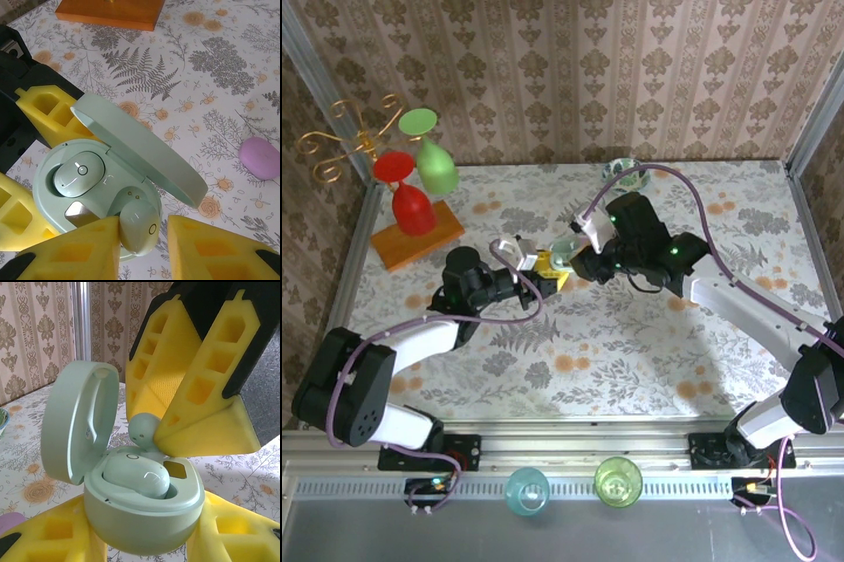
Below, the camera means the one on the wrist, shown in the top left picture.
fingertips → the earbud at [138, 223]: 1.2 centimeters.
